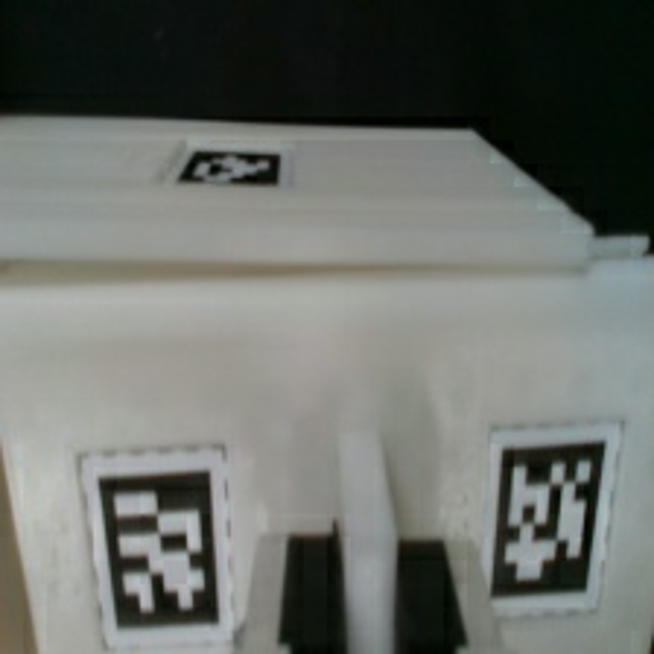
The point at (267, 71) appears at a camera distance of 4.9 inches.
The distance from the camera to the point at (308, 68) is 4.9 inches.
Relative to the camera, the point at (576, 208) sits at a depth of 5.4 inches.
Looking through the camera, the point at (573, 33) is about 5.0 inches away.
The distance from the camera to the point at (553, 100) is 5.1 inches.
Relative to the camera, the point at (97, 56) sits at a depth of 4.8 inches.
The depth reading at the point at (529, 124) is 5.2 inches.
